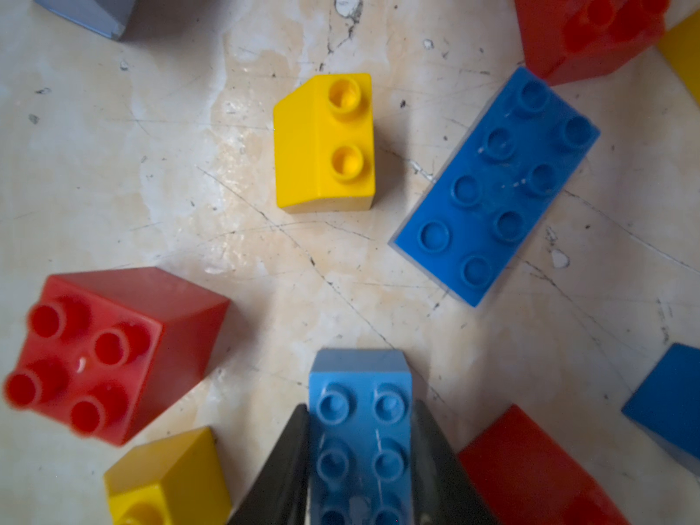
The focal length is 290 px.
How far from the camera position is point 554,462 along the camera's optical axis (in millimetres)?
83

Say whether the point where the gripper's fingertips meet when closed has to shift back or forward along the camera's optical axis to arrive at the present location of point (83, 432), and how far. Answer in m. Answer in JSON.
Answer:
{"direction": "back", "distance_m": 0.027}

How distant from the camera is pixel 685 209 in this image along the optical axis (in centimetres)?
10.8

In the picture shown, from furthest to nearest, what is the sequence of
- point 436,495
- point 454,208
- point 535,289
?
1. point 535,289
2. point 454,208
3. point 436,495

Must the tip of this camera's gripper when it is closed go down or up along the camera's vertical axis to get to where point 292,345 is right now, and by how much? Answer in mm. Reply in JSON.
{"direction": "up", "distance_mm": 20}

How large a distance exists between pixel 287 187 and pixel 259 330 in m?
0.051

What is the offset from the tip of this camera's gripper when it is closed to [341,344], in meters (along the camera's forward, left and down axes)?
(0.015, 0.004, -0.021)

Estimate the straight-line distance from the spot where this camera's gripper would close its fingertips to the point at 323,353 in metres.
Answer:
0.024

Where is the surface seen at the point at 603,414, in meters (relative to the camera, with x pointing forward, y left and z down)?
(0.110, -0.095, 0.053)

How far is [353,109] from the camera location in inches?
2.97

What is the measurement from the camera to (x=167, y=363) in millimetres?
81

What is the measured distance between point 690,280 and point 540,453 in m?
0.086

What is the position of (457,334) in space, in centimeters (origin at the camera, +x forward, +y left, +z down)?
(11.0, -4.0, 2.5)

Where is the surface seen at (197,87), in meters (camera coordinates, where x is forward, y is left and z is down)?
(0.109, 0.057, -0.061)

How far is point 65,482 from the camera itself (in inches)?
4.47

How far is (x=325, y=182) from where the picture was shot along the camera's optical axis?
0.080m

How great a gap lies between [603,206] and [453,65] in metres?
0.074

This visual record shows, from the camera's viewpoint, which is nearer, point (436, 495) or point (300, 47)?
point (436, 495)

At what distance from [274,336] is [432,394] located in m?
0.062

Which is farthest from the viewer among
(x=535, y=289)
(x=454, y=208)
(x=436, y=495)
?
(x=535, y=289)

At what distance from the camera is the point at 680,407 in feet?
0.314

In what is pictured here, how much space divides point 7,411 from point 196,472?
0.267 ft

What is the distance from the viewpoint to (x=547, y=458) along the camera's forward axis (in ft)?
0.280

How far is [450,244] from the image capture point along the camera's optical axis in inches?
3.52

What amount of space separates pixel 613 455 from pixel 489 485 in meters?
0.059

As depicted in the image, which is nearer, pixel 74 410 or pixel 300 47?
pixel 74 410

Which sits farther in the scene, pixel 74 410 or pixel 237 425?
pixel 237 425
